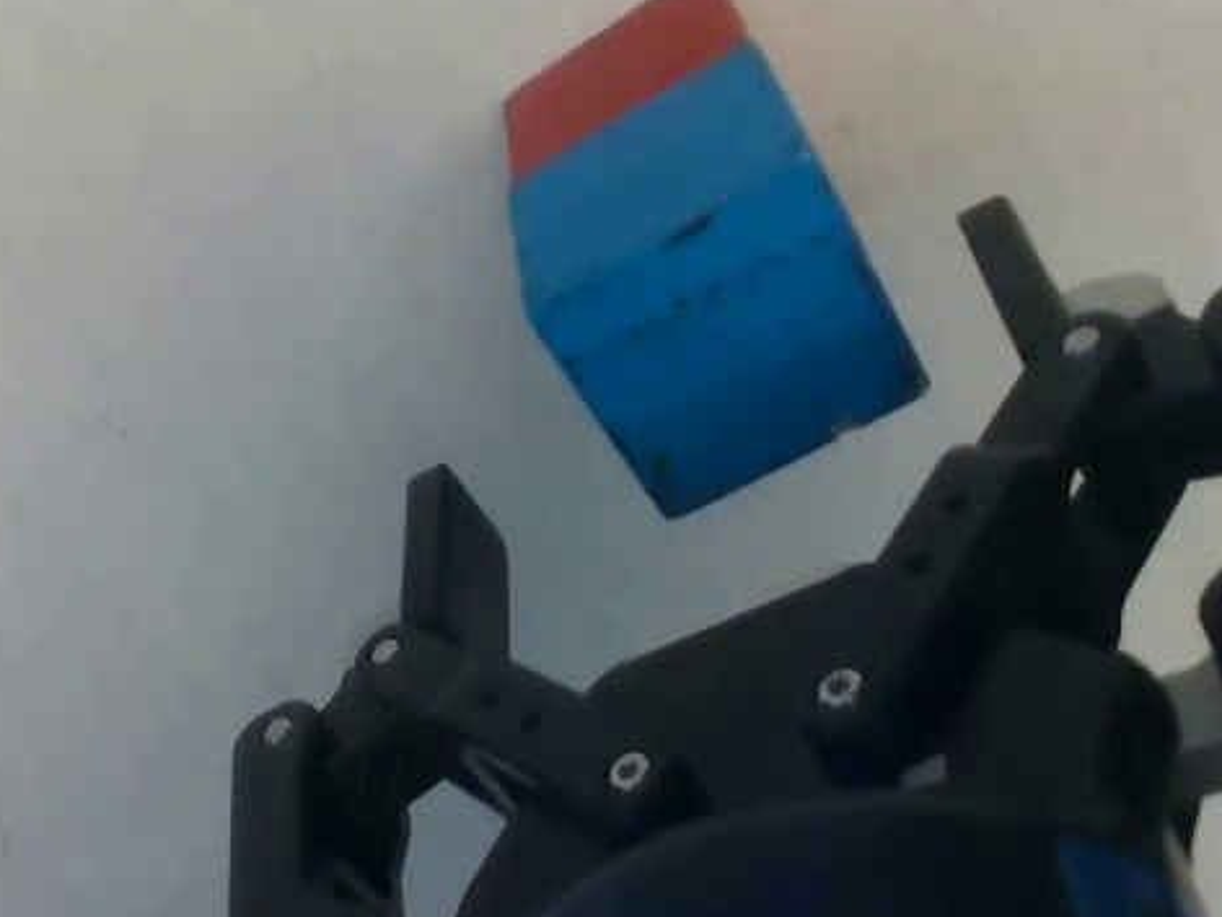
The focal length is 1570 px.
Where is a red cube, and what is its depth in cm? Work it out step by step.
Location: (627, 73)
Edges: (508, 135), (732, 0)
Span in pixels = √((732 − 508)² + (135 − 0)²) = 262 px
True span ≈ 4.8 cm
Distance from the camera = focal length × true span ÷ span in pixels = 1570 × 4.8 ÷ 262 = 28.8 cm
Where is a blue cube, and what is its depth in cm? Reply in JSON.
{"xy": [708, 304], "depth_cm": 24.4}
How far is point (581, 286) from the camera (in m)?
0.24
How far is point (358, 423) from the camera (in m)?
0.37
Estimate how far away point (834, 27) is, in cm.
31.9
